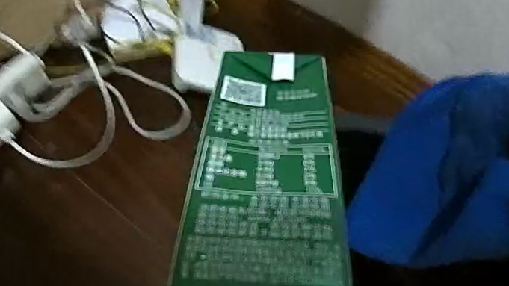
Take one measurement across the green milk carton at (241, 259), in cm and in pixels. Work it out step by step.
Real size ≈ 3.9 cm
Endpoints: (173, 259), (350, 259)
Size in the image = 350 − 173 = 177 px
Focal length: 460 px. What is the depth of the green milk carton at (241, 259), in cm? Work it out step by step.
Depth = focal length × real size ÷ size in the image = 460 × 3.9 ÷ 177 = 10.1 cm
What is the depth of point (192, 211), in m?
0.109
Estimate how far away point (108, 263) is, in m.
0.503
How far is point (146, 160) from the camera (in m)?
0.596
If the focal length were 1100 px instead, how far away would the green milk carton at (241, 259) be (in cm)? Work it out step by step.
Depth = focal length × real size ÷ size in the image = 1100 × 3.9 ÷ 177 = 24.2 cm
